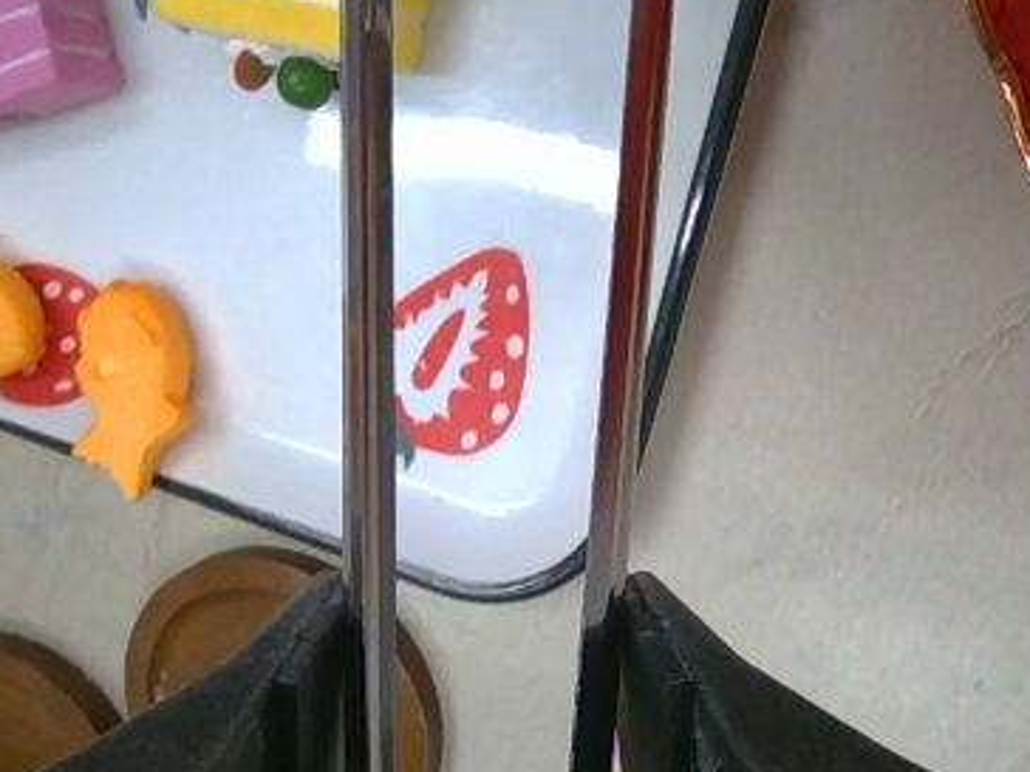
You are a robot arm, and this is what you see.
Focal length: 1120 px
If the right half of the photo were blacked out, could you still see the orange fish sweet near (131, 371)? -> Yes.
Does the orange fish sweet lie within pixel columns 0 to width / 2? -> Yes.
